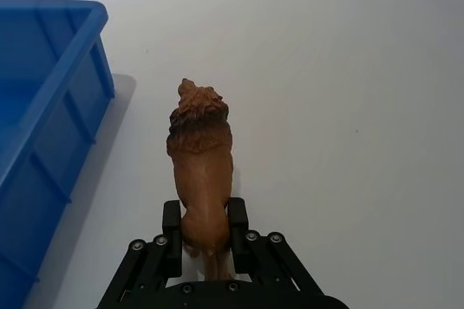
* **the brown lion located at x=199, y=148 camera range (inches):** 6.5
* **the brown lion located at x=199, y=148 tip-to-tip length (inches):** 3.2
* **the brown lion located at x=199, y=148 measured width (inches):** 1.1
